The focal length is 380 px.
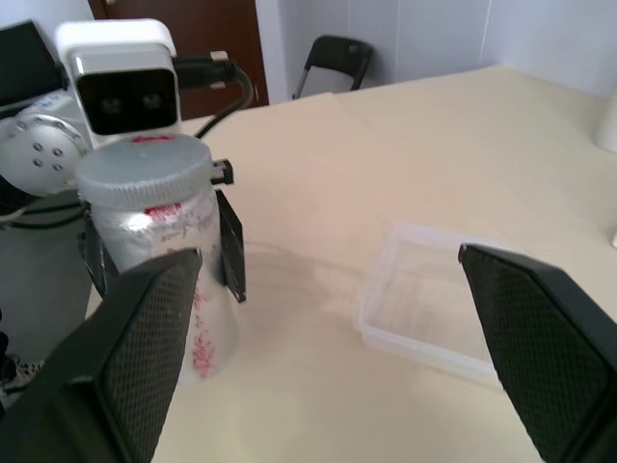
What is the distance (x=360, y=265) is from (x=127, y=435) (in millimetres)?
301

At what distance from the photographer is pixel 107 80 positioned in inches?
6.25

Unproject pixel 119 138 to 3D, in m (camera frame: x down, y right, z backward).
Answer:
(-0.045, -0.090, -0.183)

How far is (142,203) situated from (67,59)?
3.04 inches

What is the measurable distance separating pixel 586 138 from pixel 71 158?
61.4cm

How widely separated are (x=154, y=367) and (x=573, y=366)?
7.2 centimetres

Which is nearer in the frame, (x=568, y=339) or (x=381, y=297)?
(x=568, y=339)

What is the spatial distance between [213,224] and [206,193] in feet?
0.046

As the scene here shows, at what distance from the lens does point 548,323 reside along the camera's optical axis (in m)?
0.067

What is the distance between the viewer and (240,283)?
174 millimetres

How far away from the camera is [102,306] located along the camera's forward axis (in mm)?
67

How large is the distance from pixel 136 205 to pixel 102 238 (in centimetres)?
2.5

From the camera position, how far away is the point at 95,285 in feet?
0.500

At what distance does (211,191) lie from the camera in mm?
154

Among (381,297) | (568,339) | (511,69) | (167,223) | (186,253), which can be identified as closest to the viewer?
(568,339)

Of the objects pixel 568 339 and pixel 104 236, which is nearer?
pixel 568 339

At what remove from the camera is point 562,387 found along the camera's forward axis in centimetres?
6.4

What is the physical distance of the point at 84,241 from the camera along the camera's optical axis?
155 mm

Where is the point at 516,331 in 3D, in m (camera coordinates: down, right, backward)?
(0.021, 0.043, -0.077)

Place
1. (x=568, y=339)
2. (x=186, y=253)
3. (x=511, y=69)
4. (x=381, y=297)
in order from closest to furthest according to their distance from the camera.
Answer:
(x=568, y=339), (x=186, y=253), (x=381, y=297), (x=511, y=69)

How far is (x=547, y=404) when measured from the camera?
0.221 ft

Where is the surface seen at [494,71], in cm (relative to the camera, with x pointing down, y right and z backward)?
(-33.1, 39.3, -79.0)

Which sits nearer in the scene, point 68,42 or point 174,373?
point 174,373
